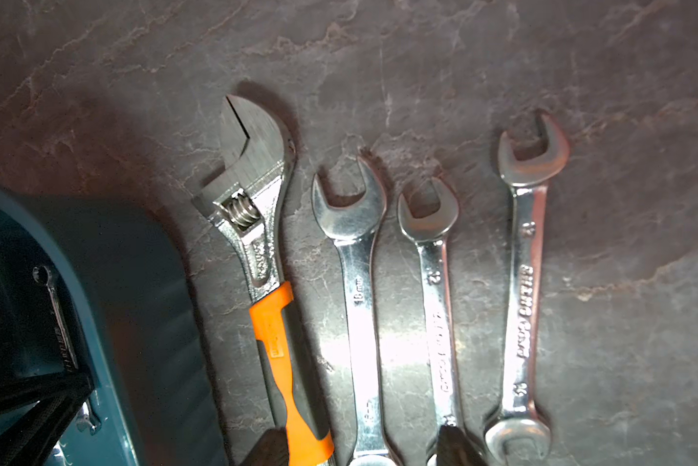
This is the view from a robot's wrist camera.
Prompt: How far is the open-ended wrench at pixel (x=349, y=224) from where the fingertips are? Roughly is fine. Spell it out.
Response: Nine centimetres.

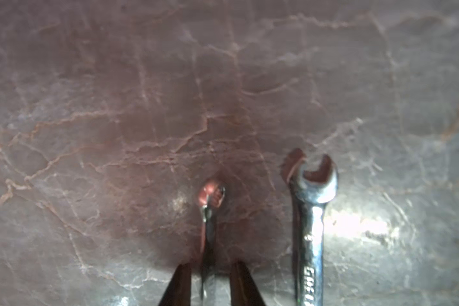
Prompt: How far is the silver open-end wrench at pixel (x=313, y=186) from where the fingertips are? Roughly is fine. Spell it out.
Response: Six centimetres.

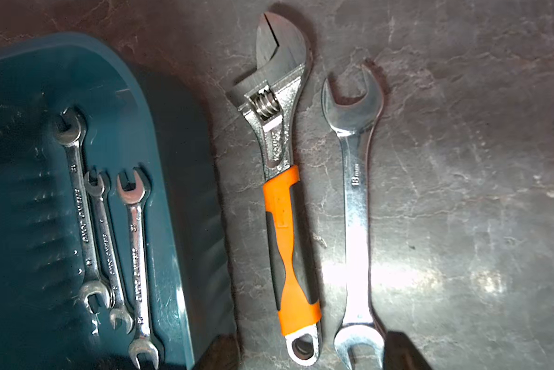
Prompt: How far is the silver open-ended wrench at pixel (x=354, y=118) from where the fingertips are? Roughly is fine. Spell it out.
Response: Twelve centimetres.

